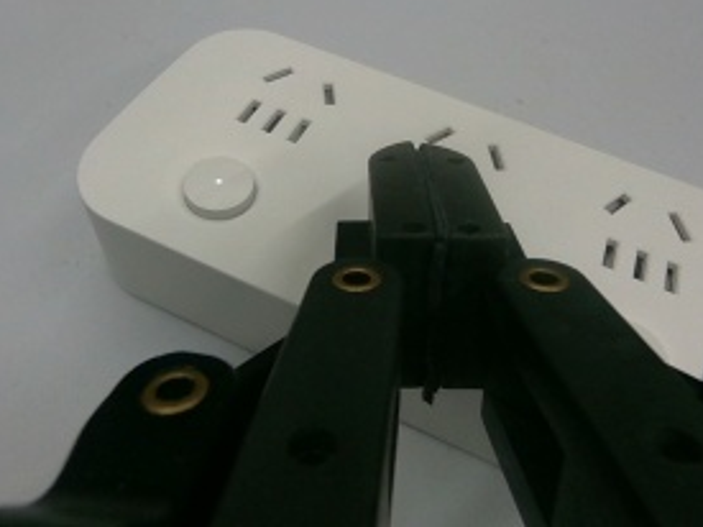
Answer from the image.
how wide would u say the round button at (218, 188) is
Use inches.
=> 0.6 in.
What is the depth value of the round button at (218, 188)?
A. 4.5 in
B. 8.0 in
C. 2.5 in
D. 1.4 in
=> A.
